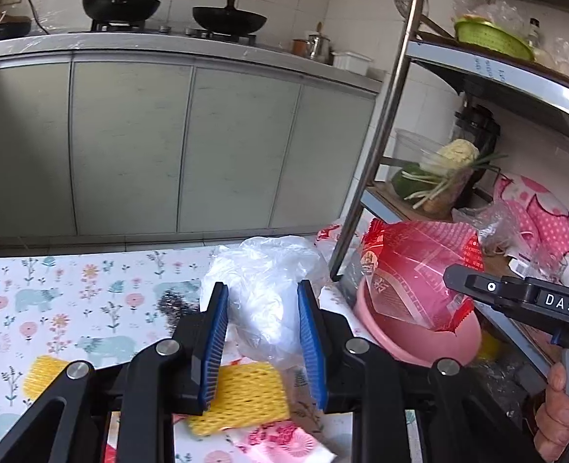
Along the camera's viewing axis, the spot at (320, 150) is one hundred twenty centimetres out.
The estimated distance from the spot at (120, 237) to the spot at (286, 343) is one hundred ten centimetres.
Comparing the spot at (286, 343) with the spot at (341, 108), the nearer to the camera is the spot at (286, 343).
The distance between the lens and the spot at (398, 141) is sixty-five centimetres.
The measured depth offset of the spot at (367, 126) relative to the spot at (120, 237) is twenty-one centimetres.
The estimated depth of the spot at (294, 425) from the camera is twenty-two centimetres.
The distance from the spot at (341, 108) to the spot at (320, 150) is nineteen centimetres.
